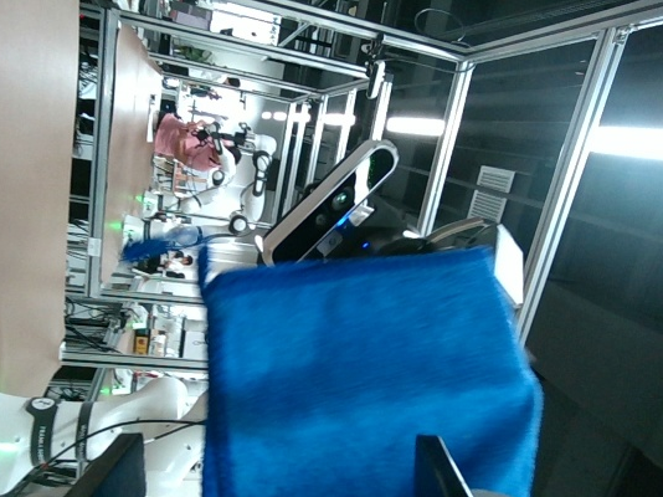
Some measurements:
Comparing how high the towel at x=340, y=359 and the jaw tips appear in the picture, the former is higher.
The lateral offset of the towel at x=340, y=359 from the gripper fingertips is 0.021 m to the right.
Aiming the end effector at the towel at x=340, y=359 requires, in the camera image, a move up.
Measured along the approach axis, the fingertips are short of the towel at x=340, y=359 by 0.017 m.
